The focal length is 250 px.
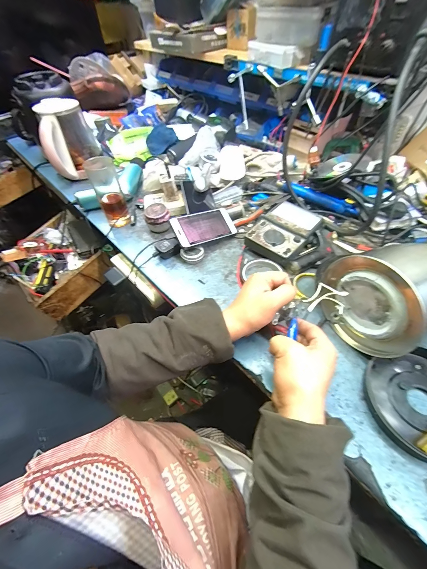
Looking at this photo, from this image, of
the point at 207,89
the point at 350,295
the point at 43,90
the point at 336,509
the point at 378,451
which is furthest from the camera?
the point at 207,89

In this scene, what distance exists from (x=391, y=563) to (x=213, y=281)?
82.0cm

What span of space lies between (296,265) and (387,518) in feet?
2.337

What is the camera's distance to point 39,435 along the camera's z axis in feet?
0.670

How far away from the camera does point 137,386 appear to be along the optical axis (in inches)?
14.98

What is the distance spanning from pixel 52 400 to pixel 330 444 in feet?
0.930

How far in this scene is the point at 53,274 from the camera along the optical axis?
2.538 feet

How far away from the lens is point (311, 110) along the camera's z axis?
618mm

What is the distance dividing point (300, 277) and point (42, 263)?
768mm

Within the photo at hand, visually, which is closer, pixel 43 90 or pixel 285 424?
pixel 285 424

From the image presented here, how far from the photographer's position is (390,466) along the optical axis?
31.9cm

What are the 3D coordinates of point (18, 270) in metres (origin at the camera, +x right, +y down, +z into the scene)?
(-0.607, -0.045, 0.775)

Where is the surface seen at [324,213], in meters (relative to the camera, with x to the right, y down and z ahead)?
(0.292, -0.187, 0.656)

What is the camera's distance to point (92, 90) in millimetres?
1008

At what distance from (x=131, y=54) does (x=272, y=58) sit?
1.026 meters

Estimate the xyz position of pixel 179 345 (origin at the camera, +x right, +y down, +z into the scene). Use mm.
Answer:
(-51, 91, 374)

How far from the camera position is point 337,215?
2.103 ft

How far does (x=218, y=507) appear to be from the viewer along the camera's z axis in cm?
32.1

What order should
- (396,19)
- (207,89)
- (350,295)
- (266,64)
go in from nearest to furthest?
(350,295) → (396,19) → (266,64) → (207,89)

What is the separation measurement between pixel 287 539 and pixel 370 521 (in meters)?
0.659

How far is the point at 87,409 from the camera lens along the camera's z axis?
266mm

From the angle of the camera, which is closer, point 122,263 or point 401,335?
point 401,335

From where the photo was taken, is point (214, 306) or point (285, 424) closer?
point (285, 424)
